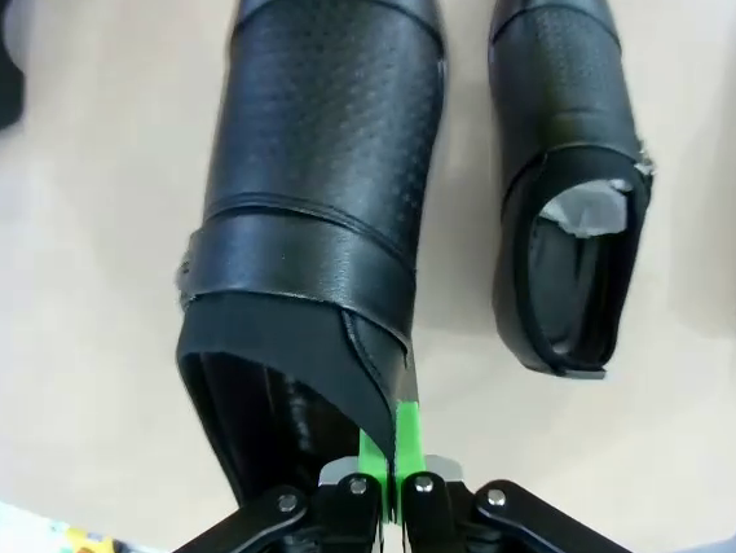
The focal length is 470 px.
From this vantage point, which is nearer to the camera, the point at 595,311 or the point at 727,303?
the point at 595,311

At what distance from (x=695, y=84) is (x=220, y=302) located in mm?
346

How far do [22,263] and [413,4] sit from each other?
370mm

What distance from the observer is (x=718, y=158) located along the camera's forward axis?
275mm

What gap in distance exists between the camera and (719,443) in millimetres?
334

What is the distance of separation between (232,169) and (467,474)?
12.57 inches

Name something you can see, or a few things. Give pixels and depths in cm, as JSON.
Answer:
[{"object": "glossy black shoe", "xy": [327, 174], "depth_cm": 11.0}]

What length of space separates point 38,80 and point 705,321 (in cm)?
56.3

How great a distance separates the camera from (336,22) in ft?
0.365

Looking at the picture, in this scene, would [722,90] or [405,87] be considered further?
[722,90]

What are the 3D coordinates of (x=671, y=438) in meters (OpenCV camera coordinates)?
(0.266, 0.139, 0.333)

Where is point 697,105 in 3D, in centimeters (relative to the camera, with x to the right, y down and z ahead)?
(23.8, -12.8, 26.6)

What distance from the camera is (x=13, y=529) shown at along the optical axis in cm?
50.1

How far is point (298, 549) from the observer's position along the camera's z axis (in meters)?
0.088

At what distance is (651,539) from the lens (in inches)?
14.37

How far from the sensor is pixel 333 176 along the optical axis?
0.110m

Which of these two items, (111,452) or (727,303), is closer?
(727,303)

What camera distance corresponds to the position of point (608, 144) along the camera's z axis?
19.6 centimetres
